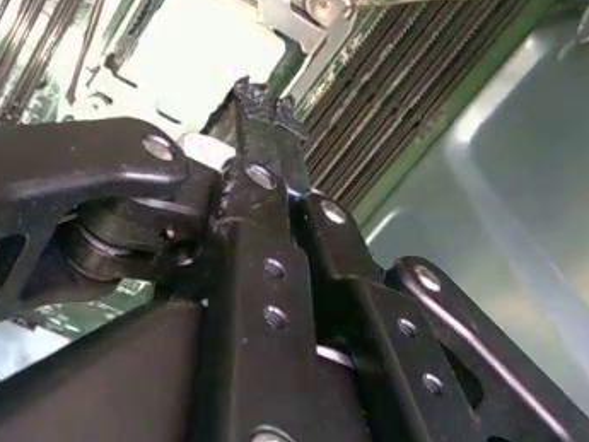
Prompt: Find the distance between the spot at (477, 178) and the camera. [mm]
Response: About 235 mm.

Prompt: What's the range from the camera to the spot at (526, 343)? [mm]
Response: About 187 mm.

Prompt: What's the as-the-crow-flies distance from the spot at (526, 343) to the spot at (424, 270)? [mm]
Response: About 75 mm.

Prompt: Depth order question: does the spot at (251, 268) come after the spot at (448, 188) going away from the camera? Reply YES or NO.
Response: NO.

